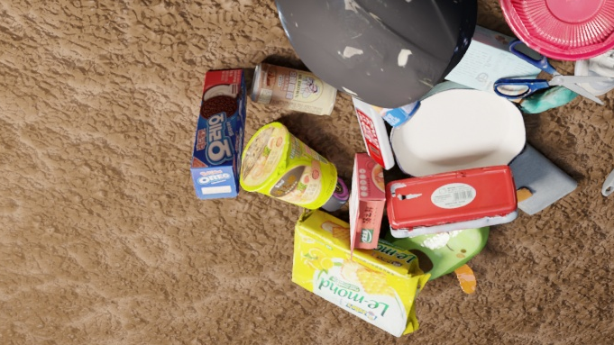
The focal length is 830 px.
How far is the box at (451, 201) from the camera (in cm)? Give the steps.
Edge pixels: (386, 210), (515, 192)
Actual size ≈ 20.4 cm
Apparent size = √((515 − 386)² + (210 − 192)²) = 130 px
Depth = focal length × actual size / apparent size = 830 × 20.4 / 130 = 130.2 cm
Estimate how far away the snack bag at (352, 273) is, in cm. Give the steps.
Edge pixels: (293, 239), (415, 301)
Actual size ≈ 22.5 cm
Apparent size = √((415 − 293)² + (301 − 239)²) = 137 px
Depth = focal length × actual size / apparent size = 830 × 22.5 / 137 = 136.3 cm
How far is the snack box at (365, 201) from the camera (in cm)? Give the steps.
Edge pixels: (367, 154), (367, 249)
Actual size ≈ 14.9 cm
Apparent size = 249 − 154 = 95 px
Depth = focal length × actual size / apparent size = 830 × 14.9 / 95 = 130.2 cm
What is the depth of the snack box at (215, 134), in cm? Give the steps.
Edge pixels: (227, 69), (212, 198)
Actual size ≈ 17.8 cm
Apparent size = √((227 − 212)² + (198 − 69)²) = 130 px
Depth = focal length × actual size / apparent size = 830 × 17.8 / 130 = 113.6 cm
